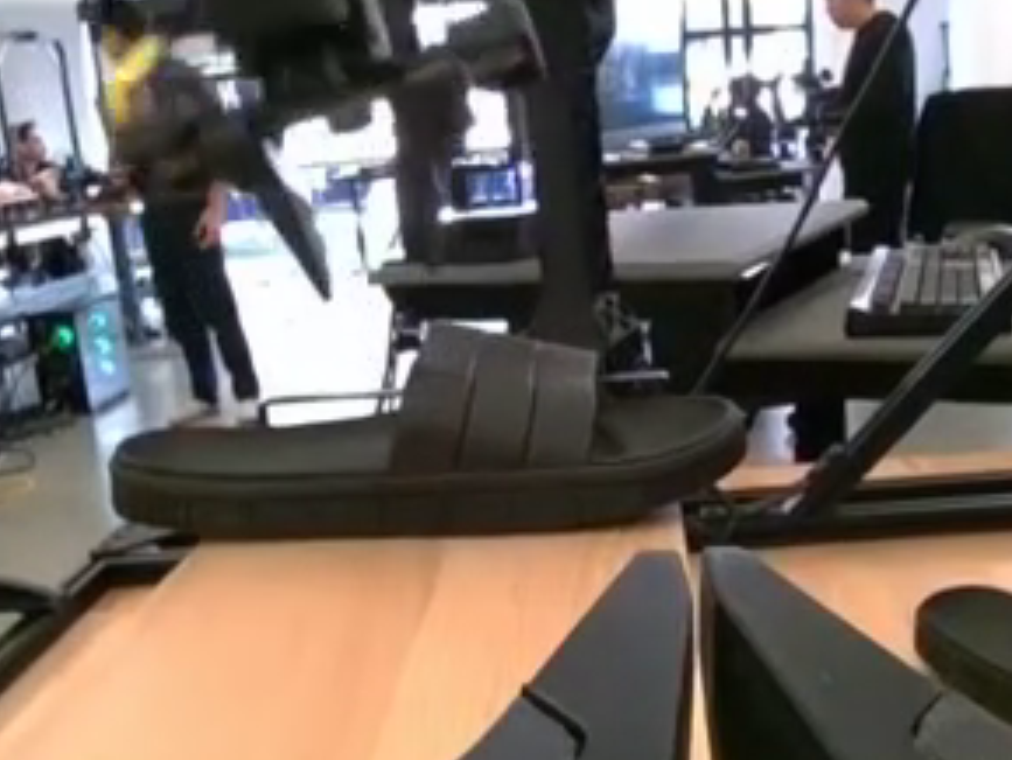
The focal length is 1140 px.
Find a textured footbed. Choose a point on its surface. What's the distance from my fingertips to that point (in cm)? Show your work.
Where the fingertips would meet: pixel (678, 586), depth ≈ 11.0 cm
Textured footbed: pixel (264, 481), depth ≈ 46.6 cm
Forward = object depth - fingertip depth = 46.6 - 11.0 = 35.6 cm
Right of the fingertips ≈ -13.7 cm
Down from the fingertips ≈ 1.9 cm
Total distance = √(forward² + right² + down²) = √(35.6² + (-13.7)² + 1.9²) = 38.2 cm
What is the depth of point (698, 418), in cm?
48.5
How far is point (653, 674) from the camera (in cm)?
7.8
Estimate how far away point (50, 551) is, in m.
3.249
